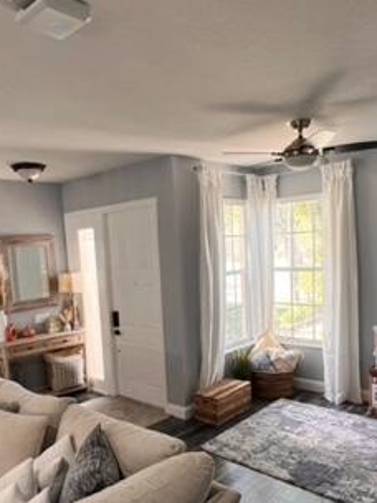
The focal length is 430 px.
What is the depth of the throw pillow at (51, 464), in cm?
198.1
